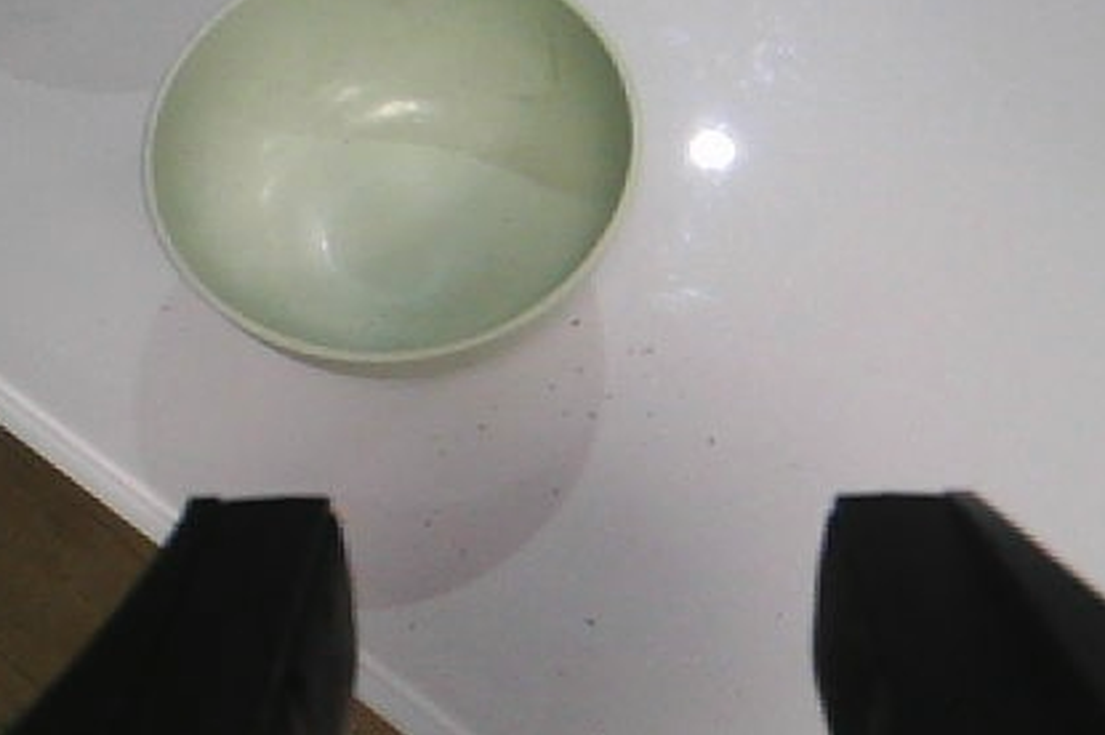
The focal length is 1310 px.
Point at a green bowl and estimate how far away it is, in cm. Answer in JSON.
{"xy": [392, 137], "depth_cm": 39.9}
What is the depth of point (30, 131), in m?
0.422
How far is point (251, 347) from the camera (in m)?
0.385
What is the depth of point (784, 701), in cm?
34.1
